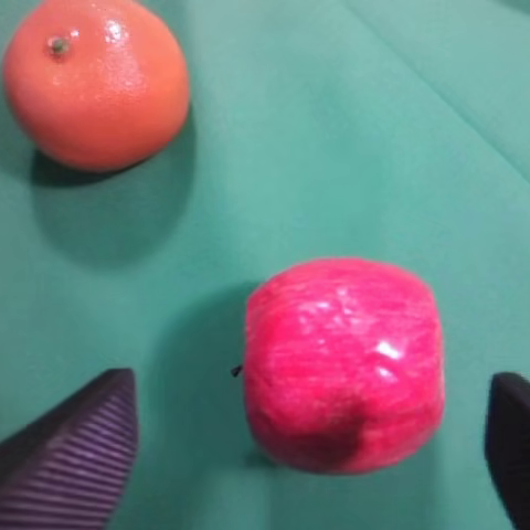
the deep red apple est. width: 6 centimetres
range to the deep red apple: 16 centimetres
